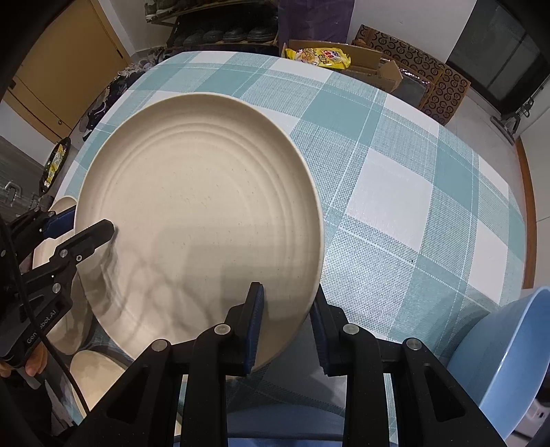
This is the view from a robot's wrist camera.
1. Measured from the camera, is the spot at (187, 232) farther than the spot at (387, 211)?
no
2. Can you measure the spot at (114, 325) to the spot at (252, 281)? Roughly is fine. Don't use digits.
thirteen centimetres
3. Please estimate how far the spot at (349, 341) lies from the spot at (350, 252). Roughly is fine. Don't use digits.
ten centimetres
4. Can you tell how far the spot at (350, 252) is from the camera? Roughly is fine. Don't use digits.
sixteen centimetres
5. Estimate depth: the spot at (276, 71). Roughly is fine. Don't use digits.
twenty centimetres
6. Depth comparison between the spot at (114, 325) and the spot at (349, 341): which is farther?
the spot at (114, 325)
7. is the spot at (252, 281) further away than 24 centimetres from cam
no
